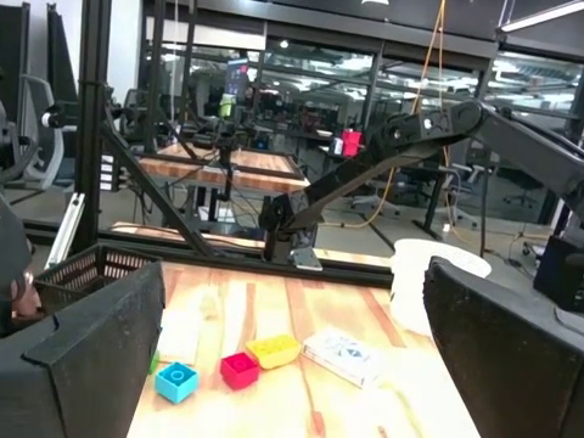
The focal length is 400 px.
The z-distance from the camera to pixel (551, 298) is 122.9 in.
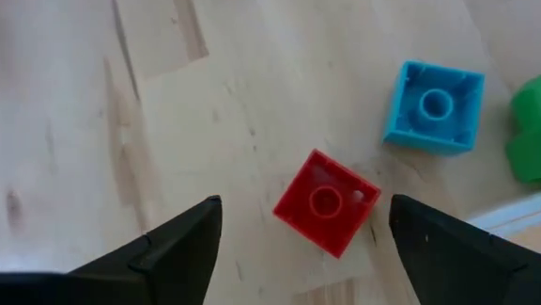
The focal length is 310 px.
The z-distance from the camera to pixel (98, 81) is 6.8 in.
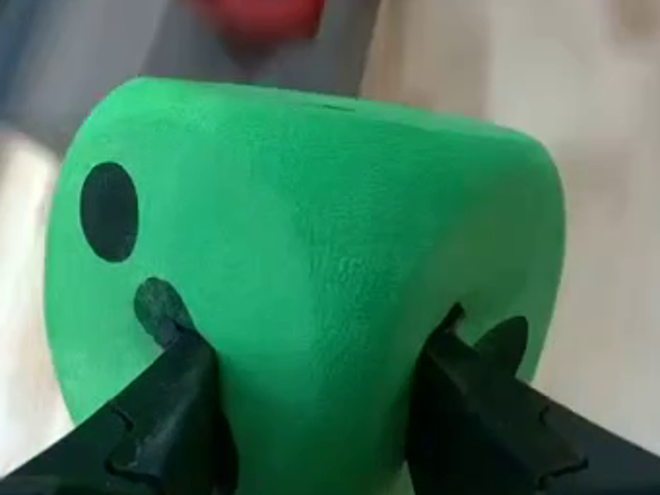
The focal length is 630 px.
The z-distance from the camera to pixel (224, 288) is 3.6 in.
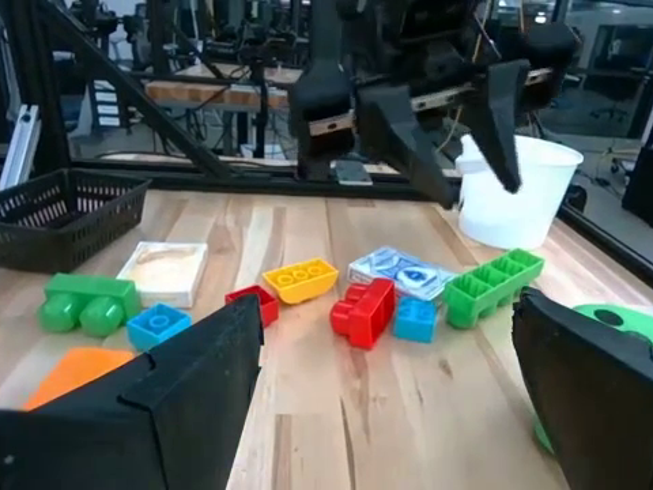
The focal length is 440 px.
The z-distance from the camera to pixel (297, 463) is 10.2 in.
